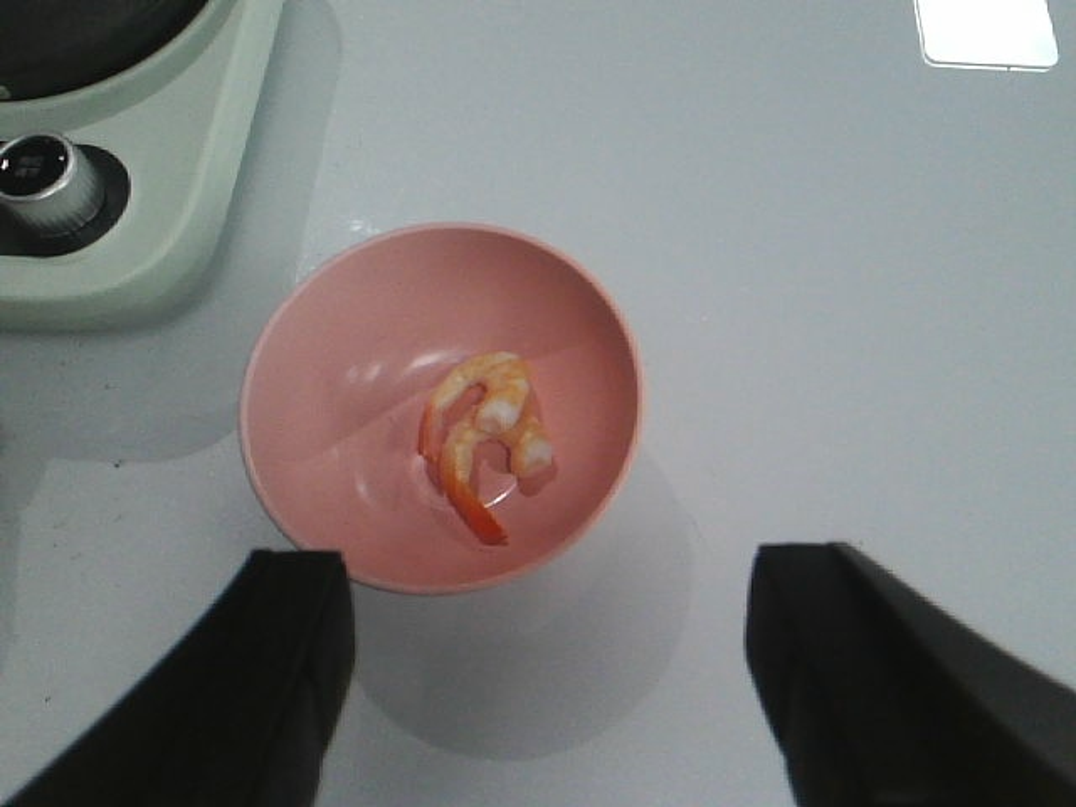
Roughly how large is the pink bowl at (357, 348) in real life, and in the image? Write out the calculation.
Real size ≈ 13.3 cm
Opposite edges: (241, 408), (639, 408)
Apparent size = 639 - 241 = 398 px
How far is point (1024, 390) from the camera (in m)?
0.344
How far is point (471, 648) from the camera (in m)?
0.302
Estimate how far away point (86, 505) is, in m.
0.326
